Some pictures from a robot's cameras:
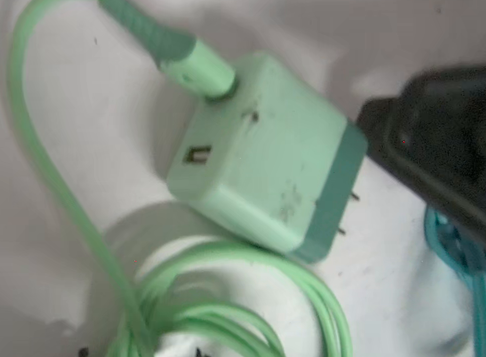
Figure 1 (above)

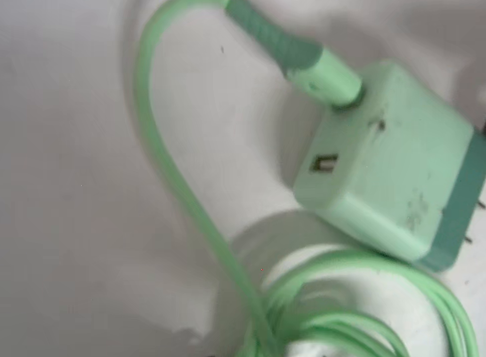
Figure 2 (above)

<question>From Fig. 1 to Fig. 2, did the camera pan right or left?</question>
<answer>Left.</answer>
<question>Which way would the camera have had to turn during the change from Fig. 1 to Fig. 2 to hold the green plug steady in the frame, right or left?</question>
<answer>Right.</answer>
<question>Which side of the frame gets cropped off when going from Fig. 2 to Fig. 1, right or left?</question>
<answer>Left.</answer>
